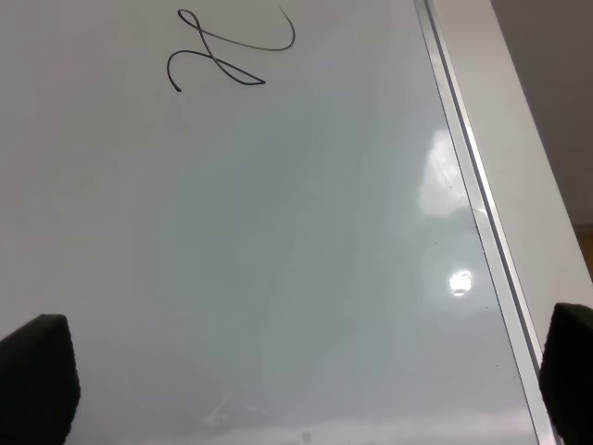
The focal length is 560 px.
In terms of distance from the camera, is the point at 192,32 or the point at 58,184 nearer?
the point at 58,184

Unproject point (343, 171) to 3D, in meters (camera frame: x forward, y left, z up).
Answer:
(0.502, -0.040, 0.046)

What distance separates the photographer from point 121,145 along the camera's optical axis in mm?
511

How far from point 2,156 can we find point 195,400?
0.941ft

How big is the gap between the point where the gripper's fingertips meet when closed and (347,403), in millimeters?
274

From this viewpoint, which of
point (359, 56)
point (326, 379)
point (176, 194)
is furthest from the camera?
point (359, 56)

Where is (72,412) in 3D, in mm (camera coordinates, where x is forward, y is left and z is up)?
(118, 47, -39)

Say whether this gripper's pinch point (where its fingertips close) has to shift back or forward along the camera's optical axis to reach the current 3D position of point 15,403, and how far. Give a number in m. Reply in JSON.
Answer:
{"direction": "back", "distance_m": 0.026}

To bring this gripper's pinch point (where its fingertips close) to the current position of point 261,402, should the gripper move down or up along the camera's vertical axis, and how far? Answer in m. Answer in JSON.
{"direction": "down", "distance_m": 0.089}

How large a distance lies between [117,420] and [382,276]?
21.3 cm

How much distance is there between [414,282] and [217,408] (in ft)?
0.57

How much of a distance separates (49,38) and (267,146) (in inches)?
10.90

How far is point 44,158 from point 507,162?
41.3 cm

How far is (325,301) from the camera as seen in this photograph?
423mm

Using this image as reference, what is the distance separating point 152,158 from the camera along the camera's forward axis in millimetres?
503

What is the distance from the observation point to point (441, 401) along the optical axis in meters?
0.38

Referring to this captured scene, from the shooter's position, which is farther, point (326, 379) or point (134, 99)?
point (134, 99)

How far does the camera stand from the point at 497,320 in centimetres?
41.9

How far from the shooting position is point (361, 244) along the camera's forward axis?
1.495 feet

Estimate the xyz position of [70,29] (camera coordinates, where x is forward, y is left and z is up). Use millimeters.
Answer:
(612, 244, 208)

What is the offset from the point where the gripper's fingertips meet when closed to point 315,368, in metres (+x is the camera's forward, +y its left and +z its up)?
(0.271, -0.009, -0.071)

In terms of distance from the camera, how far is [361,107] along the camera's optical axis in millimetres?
554

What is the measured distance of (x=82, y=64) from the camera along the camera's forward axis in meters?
0.58

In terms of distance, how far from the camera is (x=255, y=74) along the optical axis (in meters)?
0.58

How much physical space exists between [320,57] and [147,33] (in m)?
0.19

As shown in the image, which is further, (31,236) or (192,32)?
(192,32)

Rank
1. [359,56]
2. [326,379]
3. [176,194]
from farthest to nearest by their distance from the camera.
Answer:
[359,56] → [176,194] → [326,379]
